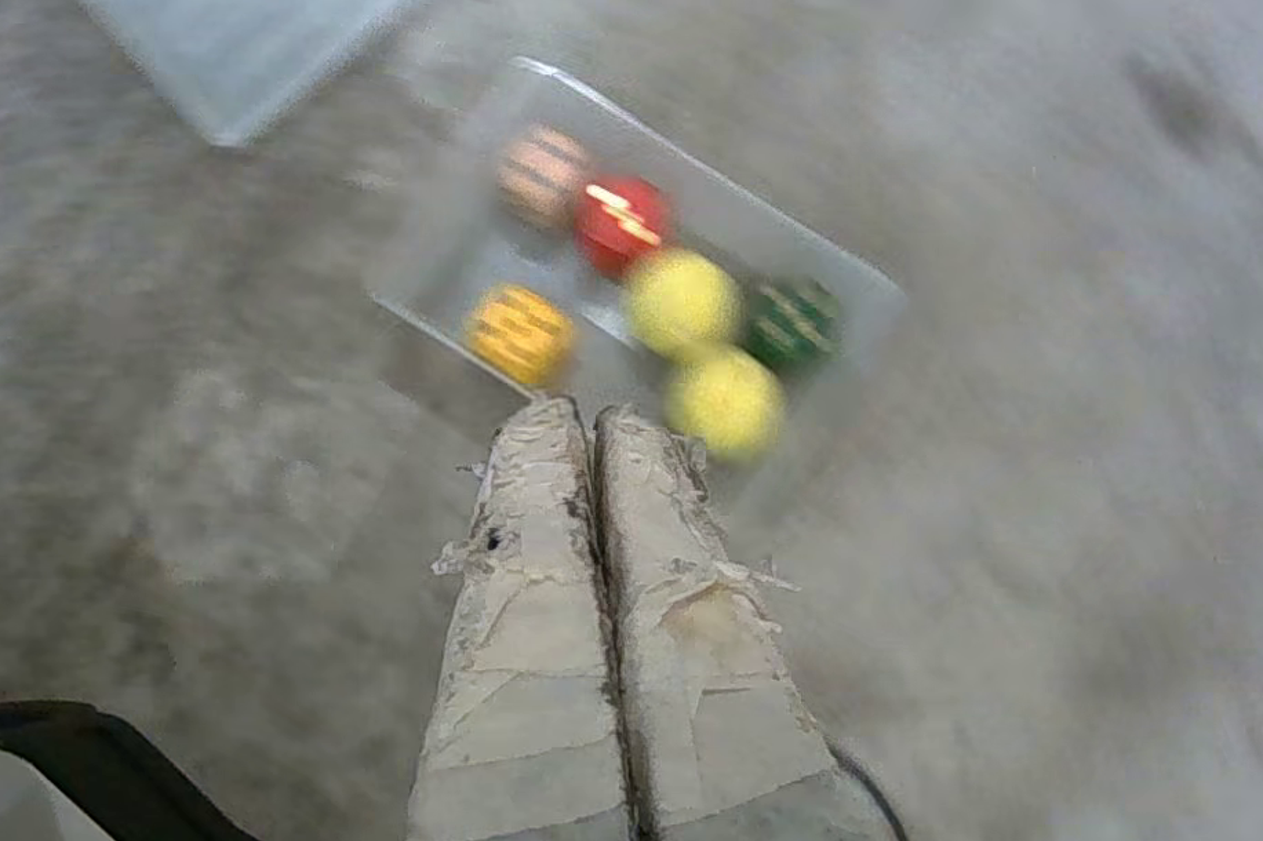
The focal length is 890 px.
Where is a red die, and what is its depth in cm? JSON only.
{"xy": [621, 215], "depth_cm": 54.0}
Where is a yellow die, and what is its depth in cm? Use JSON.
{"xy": [523, 332], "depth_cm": 53.8}
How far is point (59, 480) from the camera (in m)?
0.60
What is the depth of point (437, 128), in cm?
60.4
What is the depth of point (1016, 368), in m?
0.57
